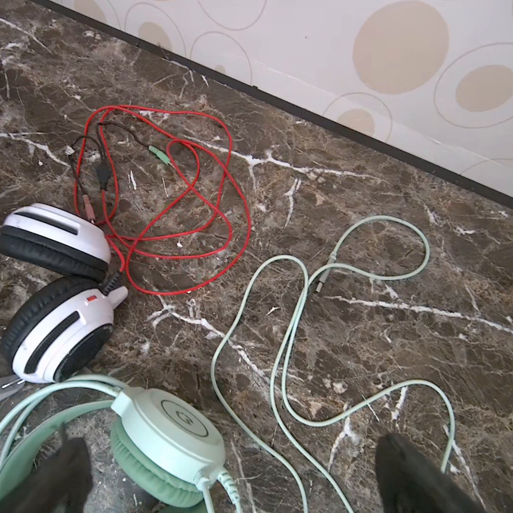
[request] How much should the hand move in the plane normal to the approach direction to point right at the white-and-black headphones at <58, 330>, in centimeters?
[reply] Move 14.3 centimeters left and 7.1 centimeters down.
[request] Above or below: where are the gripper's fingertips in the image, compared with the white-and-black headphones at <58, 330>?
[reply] In the image, the gripper's fingertips are below the white-and-black headphones at <58, 330>.
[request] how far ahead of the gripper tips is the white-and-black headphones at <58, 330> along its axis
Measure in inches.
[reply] Around 6.0 inches to go.
